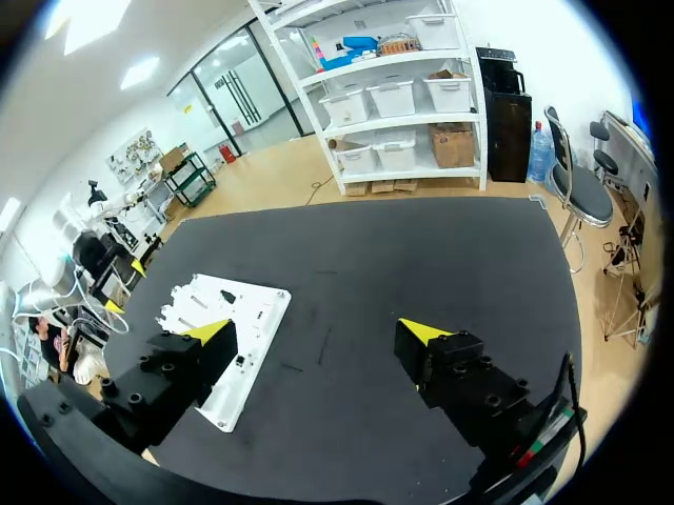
From this vantage point, how far off is the point at (202,376)?
a) 2.7 inches b) 1.3 inches
a) 2.7 inches
Relative to the point at (416,337), how far back does the point at (271,136) sit?
a) 125.3 inches b) 175.5 inches
a) 125.3 inches
Along the viewing direction, how far away is the point at (336,69)?
a) 41.0 inches b) 22.5 inches
a) 41.0 inches
How far is the point at (259,92) to the point at (202,376)?
a) 260.7 inches b) 466.2 inches c) 81.5 inches d) 145.8 inches
d) 145.8 inches
